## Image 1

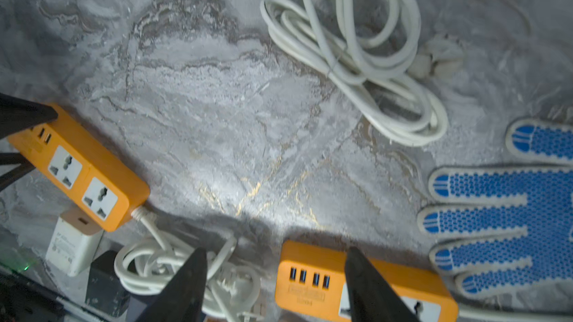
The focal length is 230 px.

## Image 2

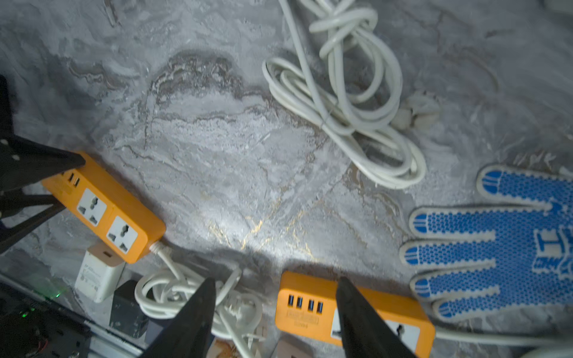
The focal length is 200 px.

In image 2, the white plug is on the left.
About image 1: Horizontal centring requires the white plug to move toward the right.
